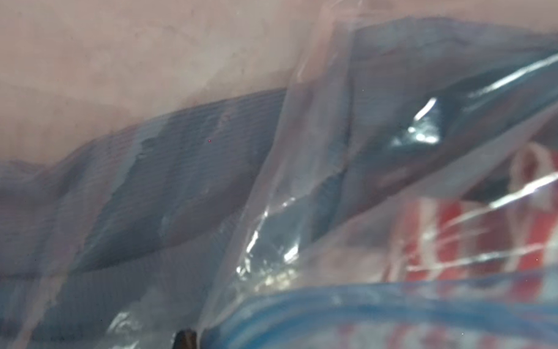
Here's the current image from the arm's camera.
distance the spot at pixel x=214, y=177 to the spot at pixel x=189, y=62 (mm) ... 37
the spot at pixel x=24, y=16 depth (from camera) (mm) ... 117
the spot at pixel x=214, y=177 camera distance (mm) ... 133
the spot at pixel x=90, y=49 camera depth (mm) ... 123
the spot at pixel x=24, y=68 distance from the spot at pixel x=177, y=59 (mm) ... 51
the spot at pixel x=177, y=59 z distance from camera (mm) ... 131
